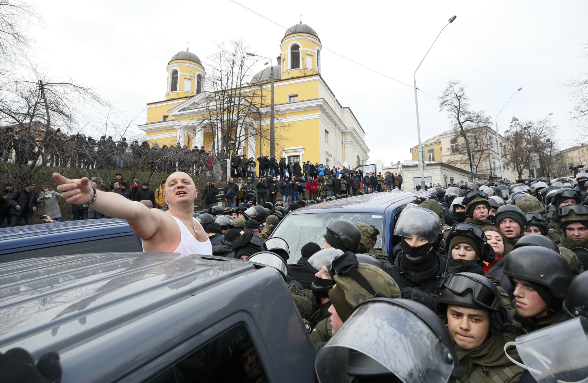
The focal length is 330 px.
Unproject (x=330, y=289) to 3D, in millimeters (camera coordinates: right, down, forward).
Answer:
(277, 739, 2484)

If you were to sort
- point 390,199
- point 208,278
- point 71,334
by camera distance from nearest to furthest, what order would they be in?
point 71,334 → point 208,278 → point 390,199

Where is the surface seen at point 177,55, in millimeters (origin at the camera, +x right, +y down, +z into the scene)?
(-16430, -19138, 46281)

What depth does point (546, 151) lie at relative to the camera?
44344 mm

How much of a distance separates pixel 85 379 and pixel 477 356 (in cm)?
223

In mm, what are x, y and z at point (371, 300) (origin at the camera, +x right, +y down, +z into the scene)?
(353, 499, 1499)

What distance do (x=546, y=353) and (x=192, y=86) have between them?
164ft

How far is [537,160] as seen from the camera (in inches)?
1608

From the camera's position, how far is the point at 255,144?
34250mm

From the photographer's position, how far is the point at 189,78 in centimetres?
4616

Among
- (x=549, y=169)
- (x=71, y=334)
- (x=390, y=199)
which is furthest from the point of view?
(x=549, y=169)

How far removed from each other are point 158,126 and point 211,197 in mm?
35361

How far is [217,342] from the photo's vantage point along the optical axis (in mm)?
1069

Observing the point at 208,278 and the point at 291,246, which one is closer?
the point at 208,278

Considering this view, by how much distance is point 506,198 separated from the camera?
1159cm

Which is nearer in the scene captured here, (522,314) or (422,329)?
(422,329)

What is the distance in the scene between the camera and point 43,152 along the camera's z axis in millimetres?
8492

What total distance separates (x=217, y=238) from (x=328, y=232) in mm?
2593

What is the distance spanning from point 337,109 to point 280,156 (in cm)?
1704

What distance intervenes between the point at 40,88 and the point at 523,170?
56.8 metres

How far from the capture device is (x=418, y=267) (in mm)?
3301

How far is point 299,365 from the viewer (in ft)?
4.33

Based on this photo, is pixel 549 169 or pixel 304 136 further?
pixel 549 169
